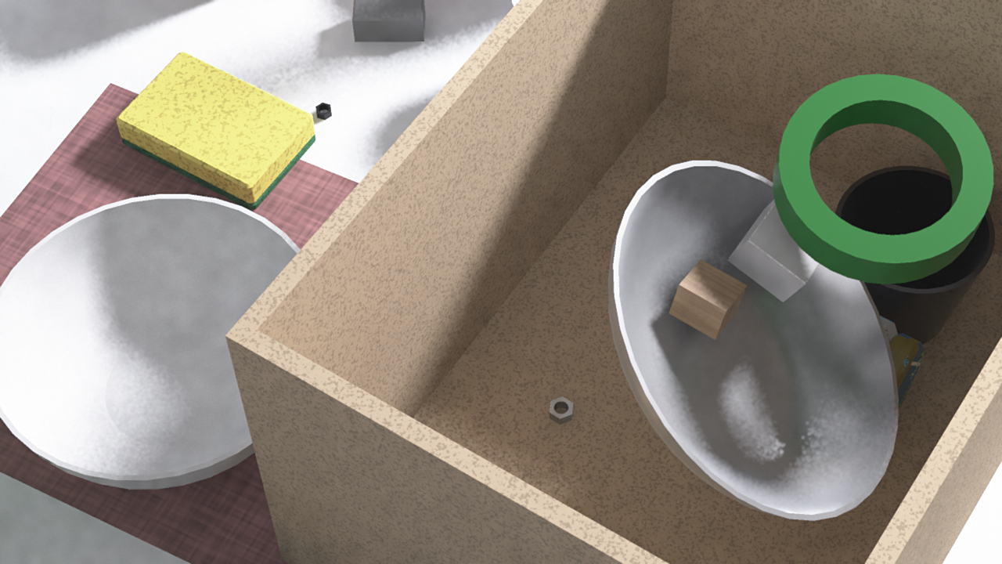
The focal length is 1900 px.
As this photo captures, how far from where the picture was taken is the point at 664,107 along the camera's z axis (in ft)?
3.93

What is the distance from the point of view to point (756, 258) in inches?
37.88

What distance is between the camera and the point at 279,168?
1164 mm

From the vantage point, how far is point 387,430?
0.82 metres

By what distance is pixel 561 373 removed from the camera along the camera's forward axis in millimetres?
1086

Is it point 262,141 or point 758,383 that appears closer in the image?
point 758,383

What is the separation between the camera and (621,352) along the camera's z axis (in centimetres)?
88.4

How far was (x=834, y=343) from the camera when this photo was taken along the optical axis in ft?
3.29

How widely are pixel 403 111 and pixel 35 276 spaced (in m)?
0.26

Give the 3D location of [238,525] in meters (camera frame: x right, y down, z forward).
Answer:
(-0.144, 0.133, 1.038)

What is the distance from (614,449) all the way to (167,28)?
0.43m

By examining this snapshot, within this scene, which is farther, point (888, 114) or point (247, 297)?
point (247, 297)

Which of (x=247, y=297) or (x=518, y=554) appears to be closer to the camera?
(x=518, y=554)

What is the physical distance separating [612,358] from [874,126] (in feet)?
0.67

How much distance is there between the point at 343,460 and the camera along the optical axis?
34.35 inches

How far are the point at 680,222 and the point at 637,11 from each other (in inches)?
6.59

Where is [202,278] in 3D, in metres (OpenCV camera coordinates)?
(-0.174, -0.002, 1.108)
